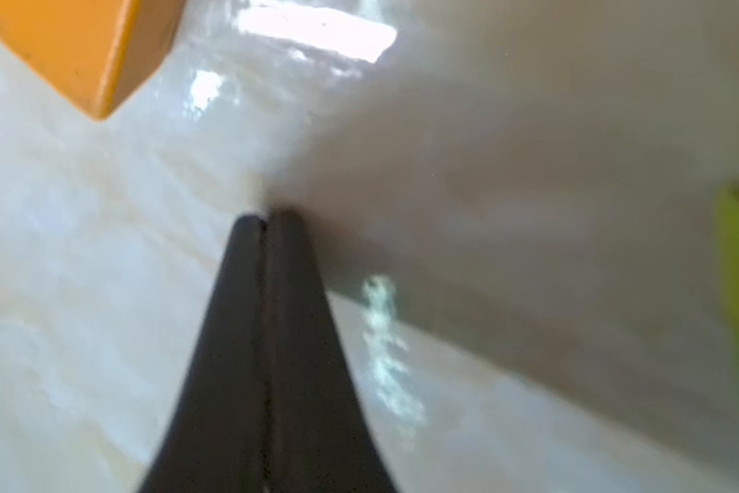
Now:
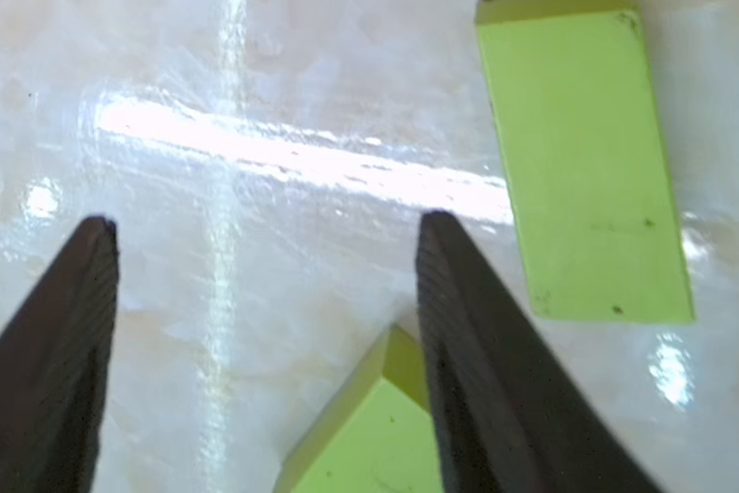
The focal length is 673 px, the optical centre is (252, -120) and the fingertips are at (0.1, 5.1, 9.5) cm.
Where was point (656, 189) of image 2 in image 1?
out of view
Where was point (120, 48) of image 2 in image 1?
[78, 146]
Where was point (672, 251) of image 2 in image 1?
out of view
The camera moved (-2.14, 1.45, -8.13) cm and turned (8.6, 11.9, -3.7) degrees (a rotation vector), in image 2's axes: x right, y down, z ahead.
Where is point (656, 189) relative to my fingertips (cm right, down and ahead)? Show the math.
Same point in image 1: out of view, so can't triangulate
Depth ≈ 13.0 cm
Right of the camera ≈ 7.8 cm
Down from the camera ≈ 5.6 cm
From the fingertips = (right, down, depth) − fingertips = (7.8, 5.6, 13.0) − (0.1, 5.1, 9.5) = (7.7, 0.5, 3.5) cm
Between the fingers? no
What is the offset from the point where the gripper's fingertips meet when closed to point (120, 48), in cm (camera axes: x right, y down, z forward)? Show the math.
Same point in image 1: (78, 146)
Lens distortion: small
Corrected for the turn = (78, 146) rotated by (-8.6, -11.9, 3.7) degrees = (-127, 283)
Shift in x = -127 − 120 = -247 px
Pixels from centre = -127 − 252 = -379 px
Depth = (focal length × move right − pixels from centre × move ahead) ÷ shift = (673 × (-2.14) − (-379) × (-8.13)) ÷ (-247) = (-1440.22 − 3081.27) ÷ (-247) = -4521.49 ÷ (-247) = 18.3 cm
Right of the camera ≈ -3.6 cm
Down from the camera ≈ 4.3 cm
From the fingertips = (right, down, depth) − fingertips = (-3.6, 4.3, 18.3) − (0.1, 5.1, 9.5) = (-3.7, -0.8, 8.8) cm
Between the fingers? no
